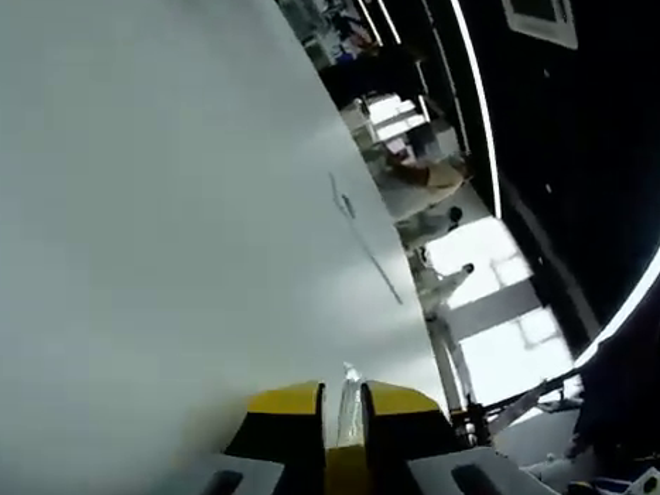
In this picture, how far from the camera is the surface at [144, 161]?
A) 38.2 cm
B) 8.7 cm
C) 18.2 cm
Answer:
B
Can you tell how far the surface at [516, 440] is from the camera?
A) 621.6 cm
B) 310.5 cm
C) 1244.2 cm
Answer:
B
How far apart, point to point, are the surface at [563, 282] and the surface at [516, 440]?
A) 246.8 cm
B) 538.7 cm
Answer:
A
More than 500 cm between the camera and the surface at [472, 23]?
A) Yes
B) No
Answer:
B
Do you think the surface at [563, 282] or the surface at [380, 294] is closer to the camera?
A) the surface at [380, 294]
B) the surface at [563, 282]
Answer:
A
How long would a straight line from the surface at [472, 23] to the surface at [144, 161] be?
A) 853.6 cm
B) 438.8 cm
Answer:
B
